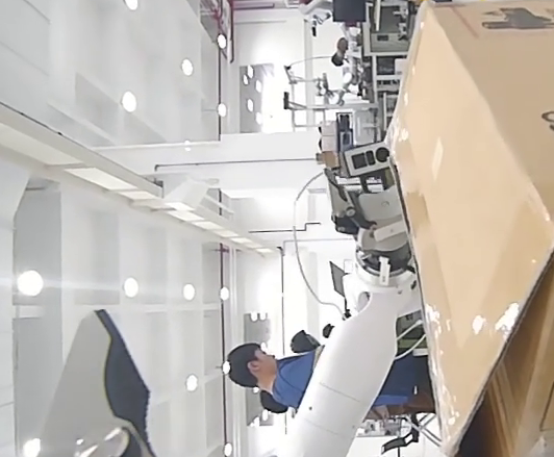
Which of the spot at pixel <255, 151> and the spot at pixel <131, 396> is the camera farther from?
spot at pixel <255, 151>
how about the spot at pixel <454, 201>, is it farther than 54 cm from the camera
Return a boolean.
False
Roughly how far is the spot at pixel <385, 214> from the spot at pixel <454, 201> in the actual scene? Report lengths in cm. Just the number.
28.1
